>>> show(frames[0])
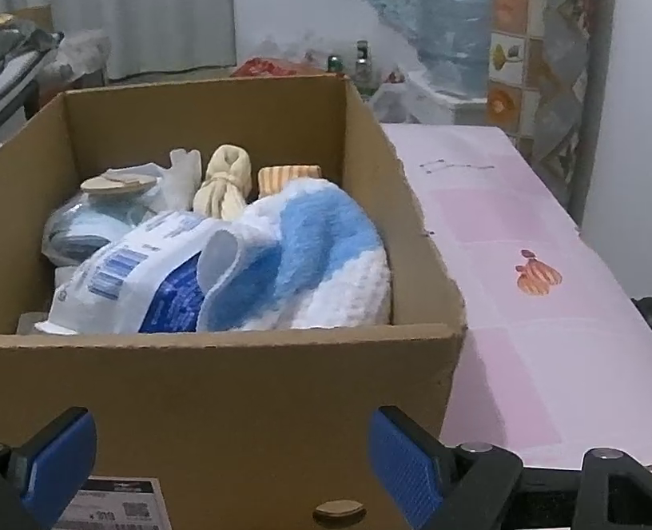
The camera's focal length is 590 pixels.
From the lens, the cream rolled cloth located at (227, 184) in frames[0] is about 391 millimetres away.
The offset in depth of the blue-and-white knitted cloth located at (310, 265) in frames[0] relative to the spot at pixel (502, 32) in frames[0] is -630 millimetres.
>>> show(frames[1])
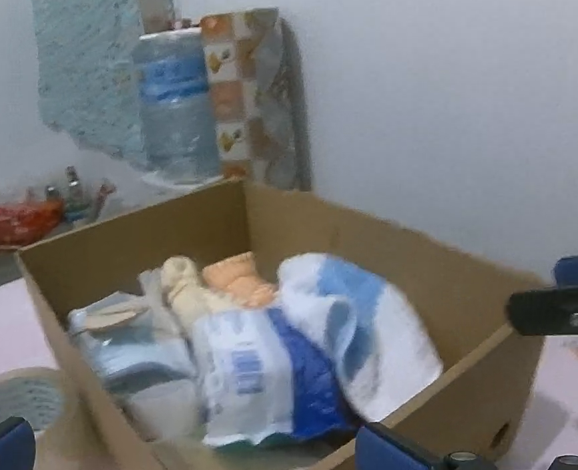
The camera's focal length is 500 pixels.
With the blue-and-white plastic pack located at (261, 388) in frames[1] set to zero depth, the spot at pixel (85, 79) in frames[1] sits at 1730 millimetres.
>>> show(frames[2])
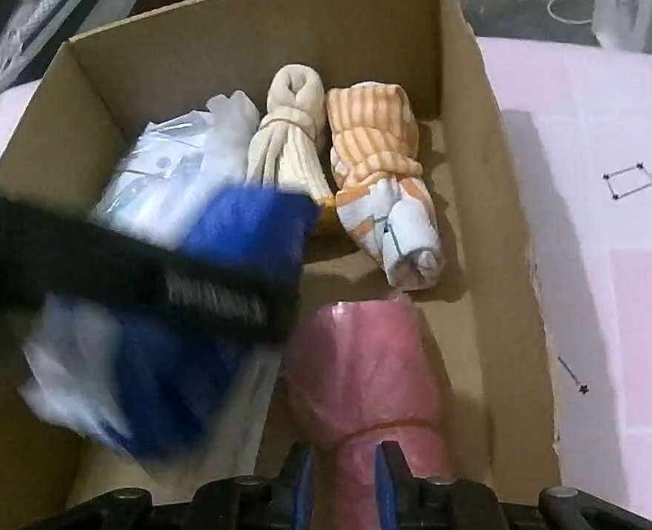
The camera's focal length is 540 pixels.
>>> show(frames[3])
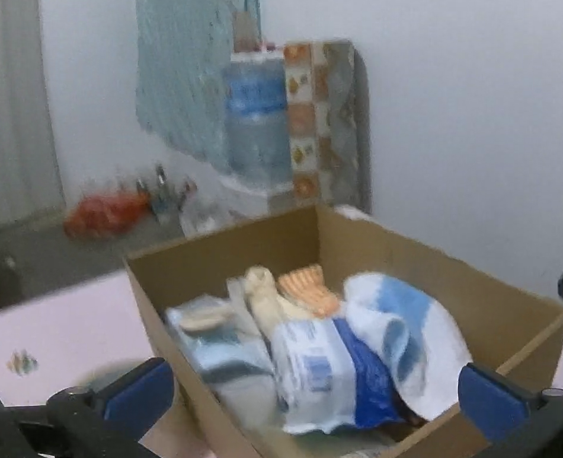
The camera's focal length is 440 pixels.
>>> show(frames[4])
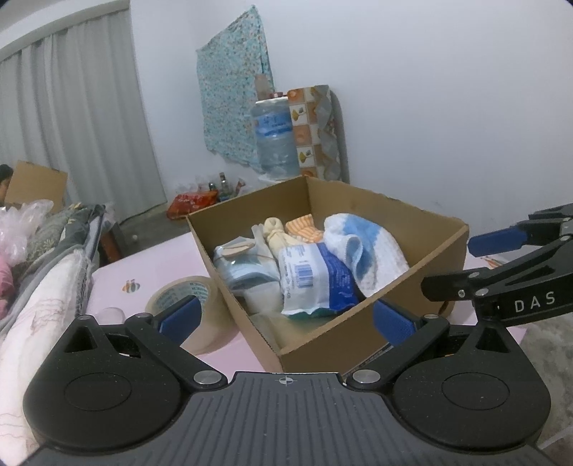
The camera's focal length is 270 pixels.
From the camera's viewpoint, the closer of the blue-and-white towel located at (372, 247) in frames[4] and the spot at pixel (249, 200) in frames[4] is the blue-and-white towel located at (372, 247) in frames[4].
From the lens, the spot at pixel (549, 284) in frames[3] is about 810 millimetres away.
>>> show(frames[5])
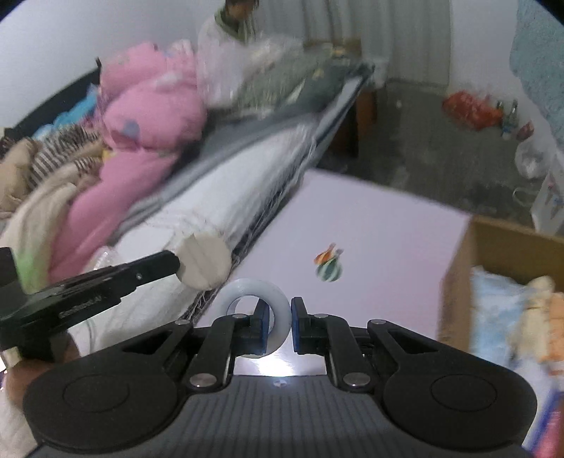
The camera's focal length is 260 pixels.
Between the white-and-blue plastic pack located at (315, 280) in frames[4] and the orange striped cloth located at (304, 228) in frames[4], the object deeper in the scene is the orange striped cloth.
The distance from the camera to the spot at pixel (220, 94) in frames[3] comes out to 1789 millimetres.
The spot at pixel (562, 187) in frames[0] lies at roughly 1035 millimetres from the camera.
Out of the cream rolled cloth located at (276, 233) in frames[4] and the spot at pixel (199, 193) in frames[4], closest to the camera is the cream rolled cloth located at (276, 233) in frames[4].
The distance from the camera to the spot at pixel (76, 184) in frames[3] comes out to 2467 millimetres.
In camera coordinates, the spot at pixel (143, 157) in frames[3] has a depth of 2521 millimetres.
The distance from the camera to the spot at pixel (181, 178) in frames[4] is 2472 millimetres.
